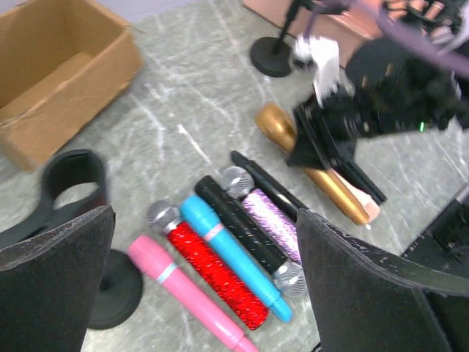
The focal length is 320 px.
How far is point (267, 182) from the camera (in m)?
0.544
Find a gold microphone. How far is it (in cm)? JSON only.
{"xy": [279, 126], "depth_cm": 52.7}
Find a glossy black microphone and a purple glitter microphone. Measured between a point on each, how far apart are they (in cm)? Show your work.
Glossy black microphone: at (283, 199), depth ≈ 53.4 cm
Purple glitter microphone: at (275, 223), depth ≈ 50.7 cm
Difference in the image plane ≈ 4.0 cm
Depth difference = 53.4 − 50.7 = 2.7 cm
Straight-line distance = √(difference in the image plane² + depth difference²) = √(4.0² + 2.7²) = 4.8 cm
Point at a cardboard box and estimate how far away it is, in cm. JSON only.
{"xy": [25, 78], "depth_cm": 54.2}
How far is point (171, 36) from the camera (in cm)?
68.7
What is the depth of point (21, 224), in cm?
19.4
